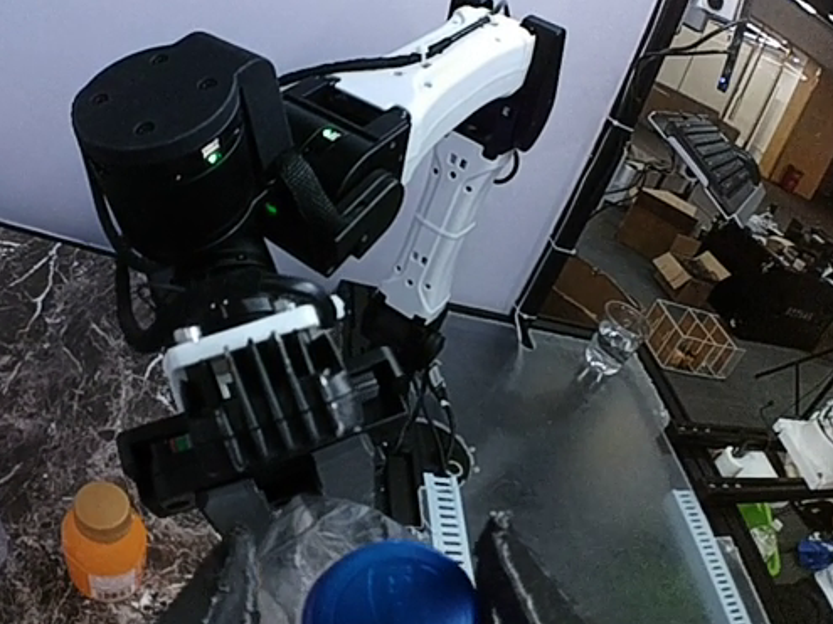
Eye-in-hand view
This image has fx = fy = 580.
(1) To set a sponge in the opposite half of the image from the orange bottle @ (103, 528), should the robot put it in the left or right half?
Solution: Right.
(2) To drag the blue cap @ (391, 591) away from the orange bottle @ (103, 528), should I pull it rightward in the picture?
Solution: Yes.
